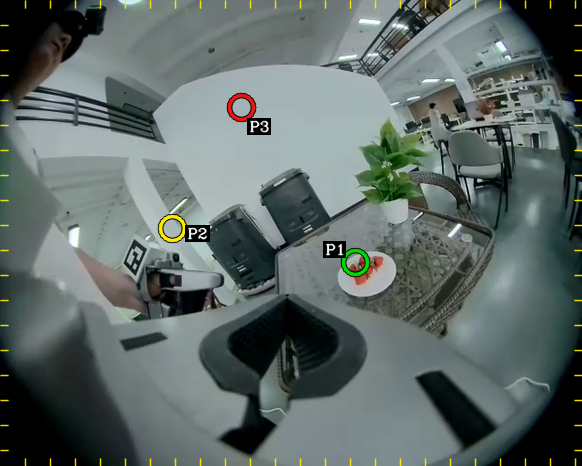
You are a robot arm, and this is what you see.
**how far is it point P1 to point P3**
89.8 in

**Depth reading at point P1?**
14.7 in

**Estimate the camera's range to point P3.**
57.7 in

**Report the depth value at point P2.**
54.1 in

